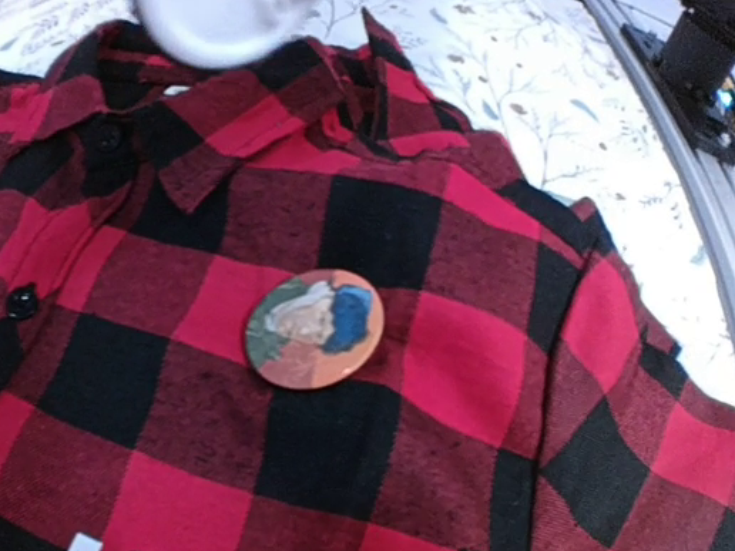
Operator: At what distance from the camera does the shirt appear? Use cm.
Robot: It's 17.0 cm away.
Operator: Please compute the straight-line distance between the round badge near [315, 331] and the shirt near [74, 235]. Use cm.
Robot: 10.1 cm or so.
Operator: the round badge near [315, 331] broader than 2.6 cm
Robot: yes
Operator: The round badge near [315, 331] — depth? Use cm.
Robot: Around 14.5 cm.
